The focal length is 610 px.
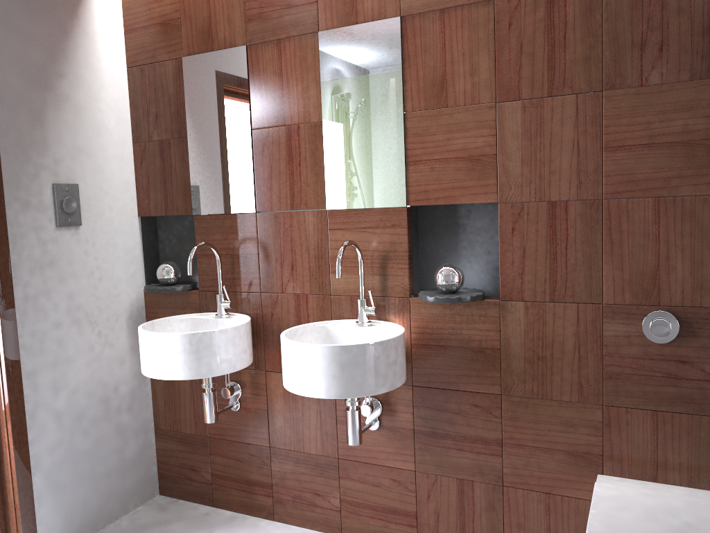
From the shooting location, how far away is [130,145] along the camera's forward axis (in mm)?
2650

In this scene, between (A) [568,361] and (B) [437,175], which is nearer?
(A) [568,361]

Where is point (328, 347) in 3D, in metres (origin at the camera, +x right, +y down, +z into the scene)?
(-0.08, 0.24, 1.86)

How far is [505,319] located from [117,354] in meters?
1.61

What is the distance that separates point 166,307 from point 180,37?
3.68 feet

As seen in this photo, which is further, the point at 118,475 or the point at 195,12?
the point at 118,475

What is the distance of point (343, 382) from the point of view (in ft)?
6.11

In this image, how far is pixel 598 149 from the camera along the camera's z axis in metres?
1.84

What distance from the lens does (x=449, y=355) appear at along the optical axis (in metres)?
2.12

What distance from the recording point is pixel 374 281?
7.27 ft

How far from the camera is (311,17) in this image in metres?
2.21

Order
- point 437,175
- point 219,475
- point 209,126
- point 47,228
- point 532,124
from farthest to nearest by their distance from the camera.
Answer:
point 219,475 > point 209,126 > point 47,228 > point 437,175 > point 532,124

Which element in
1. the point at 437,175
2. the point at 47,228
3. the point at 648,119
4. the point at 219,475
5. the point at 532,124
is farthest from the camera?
the point at 219,475

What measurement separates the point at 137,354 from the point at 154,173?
0.79m

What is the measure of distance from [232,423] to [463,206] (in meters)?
1.32

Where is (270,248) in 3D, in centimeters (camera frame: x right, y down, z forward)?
(-33, -7, 240)

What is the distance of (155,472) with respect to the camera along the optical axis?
280 centimetres

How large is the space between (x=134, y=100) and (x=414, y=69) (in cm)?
128

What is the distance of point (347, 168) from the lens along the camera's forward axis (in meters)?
2.21

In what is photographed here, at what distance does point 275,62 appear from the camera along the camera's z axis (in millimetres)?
2298

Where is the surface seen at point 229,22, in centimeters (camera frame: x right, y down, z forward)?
(-49, -94, 237)

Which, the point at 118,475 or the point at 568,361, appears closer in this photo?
the point at 568,361

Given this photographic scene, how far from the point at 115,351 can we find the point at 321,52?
148 centimetres
